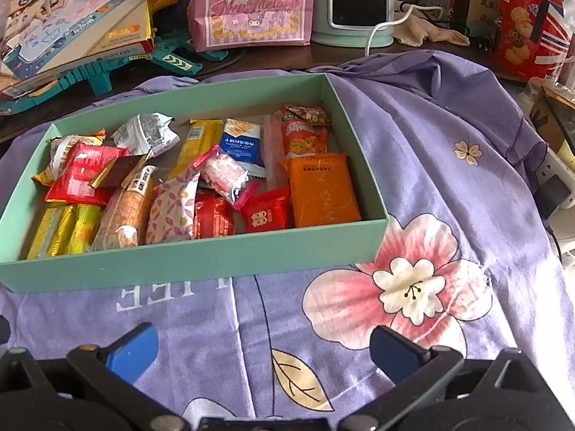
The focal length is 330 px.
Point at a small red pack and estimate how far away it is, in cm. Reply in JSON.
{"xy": [266, 215], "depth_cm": 28.2}
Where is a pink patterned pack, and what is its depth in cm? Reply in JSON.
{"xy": [173, 210], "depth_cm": 28.7}
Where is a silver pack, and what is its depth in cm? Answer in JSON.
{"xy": [146, 132], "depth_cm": 35.5}
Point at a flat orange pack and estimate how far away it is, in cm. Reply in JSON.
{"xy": [323, 190], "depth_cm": 28.9}
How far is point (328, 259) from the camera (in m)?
0.27
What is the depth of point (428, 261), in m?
0.27
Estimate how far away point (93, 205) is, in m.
0.32
